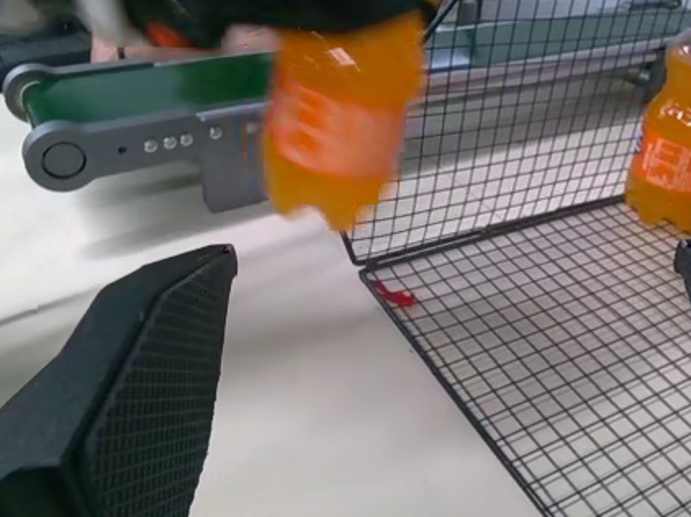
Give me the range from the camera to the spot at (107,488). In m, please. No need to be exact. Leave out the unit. 0.06
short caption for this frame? Orange drinks near a conveyor and wire mesh
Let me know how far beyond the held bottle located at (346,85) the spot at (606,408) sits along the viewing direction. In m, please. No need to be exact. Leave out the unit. 0.10
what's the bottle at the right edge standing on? A black wire grid
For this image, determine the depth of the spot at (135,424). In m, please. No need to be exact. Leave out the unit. 0.07
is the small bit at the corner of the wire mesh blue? No, it's red
